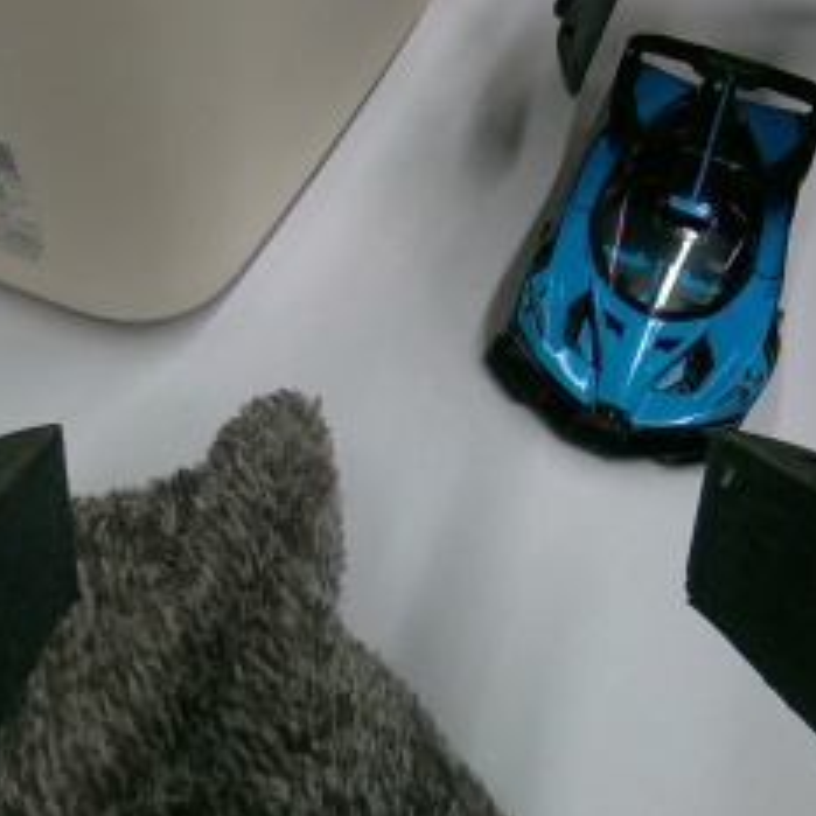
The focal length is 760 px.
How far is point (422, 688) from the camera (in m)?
0.164
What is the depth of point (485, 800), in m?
0.137
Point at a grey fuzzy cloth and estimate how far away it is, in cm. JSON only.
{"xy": [218, 719], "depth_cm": 11.5}
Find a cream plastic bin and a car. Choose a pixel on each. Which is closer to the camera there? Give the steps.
Cream plastic bin: at (75, 138), depth ≈ 14.9 cm
Car: at (632, 351), depth ≈ 19.3 cm
Comparison: 14.9 < 19.3
Closer: cream plastic bin
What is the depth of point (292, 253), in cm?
23.2
